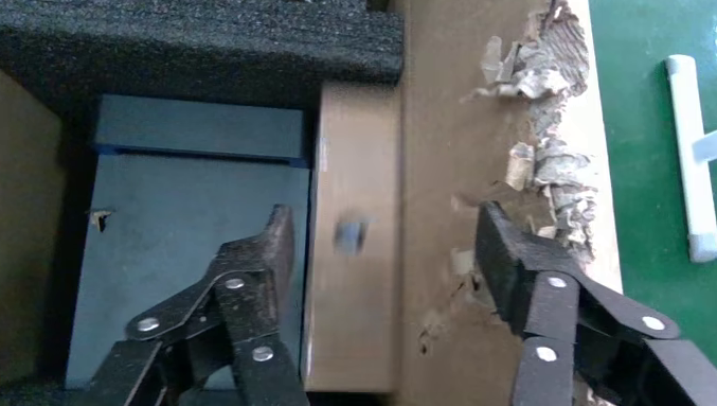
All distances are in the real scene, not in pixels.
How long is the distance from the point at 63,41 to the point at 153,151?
10.0 centimetres

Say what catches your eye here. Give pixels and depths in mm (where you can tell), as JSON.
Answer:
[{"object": "foam", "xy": [183, 36], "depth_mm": 298}, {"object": "dark block", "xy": [189, 239], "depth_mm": 376}, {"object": "box", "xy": [354, 239], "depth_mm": 317}, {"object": "carton", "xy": [459, 80]}]

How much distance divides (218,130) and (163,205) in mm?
76

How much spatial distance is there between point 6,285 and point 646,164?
1.156 metres

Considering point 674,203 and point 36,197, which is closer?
point 36,197

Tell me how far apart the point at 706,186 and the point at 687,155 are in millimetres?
78

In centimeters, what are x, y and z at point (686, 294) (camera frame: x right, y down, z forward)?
(72.5, 20.1, 100.5)

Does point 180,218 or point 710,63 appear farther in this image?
point 710,63

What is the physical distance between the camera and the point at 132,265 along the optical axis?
36.8 cm

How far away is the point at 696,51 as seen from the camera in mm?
1108

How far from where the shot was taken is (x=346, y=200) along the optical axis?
320 mm

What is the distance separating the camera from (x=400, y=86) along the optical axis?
330 mm

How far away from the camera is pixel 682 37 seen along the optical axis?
3.636ft

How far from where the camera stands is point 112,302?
0.362 meters

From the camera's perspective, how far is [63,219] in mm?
423

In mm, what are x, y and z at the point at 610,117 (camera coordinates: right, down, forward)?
(569, -194, 1039)

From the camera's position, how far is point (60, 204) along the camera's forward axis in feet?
1.371

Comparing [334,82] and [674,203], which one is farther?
[674,203]
